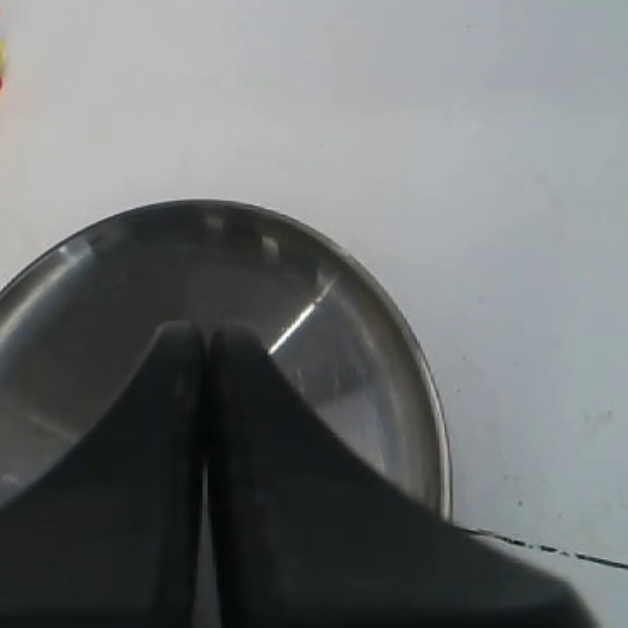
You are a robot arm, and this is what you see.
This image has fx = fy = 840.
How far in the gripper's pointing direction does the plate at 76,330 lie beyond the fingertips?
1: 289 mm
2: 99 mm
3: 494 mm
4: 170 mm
1
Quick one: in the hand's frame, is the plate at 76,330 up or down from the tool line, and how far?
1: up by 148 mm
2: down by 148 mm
2
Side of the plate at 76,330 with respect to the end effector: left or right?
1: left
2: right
1
